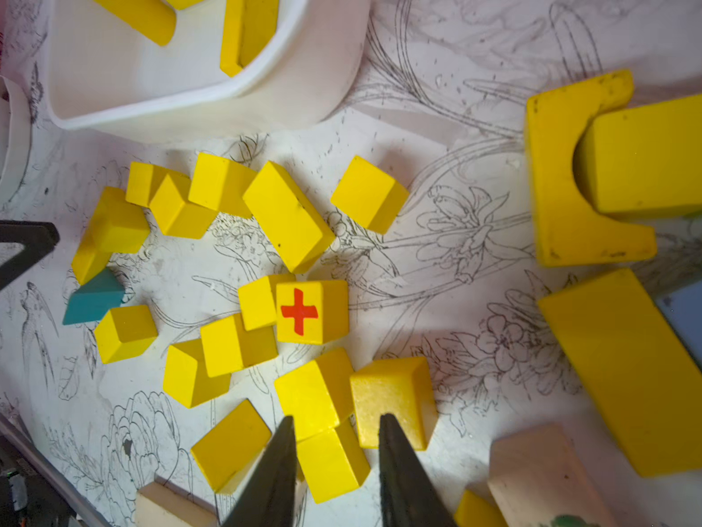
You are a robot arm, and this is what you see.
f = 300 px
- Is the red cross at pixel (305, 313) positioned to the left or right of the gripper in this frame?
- For the red cross at pixel (305, 313), it's left.
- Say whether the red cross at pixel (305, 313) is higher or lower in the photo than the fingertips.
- In the photo, the red cross at pixel (305, 313) appears higher than the fingertips.
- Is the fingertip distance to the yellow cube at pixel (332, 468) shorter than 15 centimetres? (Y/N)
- Y
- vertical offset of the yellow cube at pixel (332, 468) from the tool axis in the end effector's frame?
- It's 70 millimetres down in the gripper's frame.
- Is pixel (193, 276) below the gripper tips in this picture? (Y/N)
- N.
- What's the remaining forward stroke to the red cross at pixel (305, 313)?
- 60 millimetres.
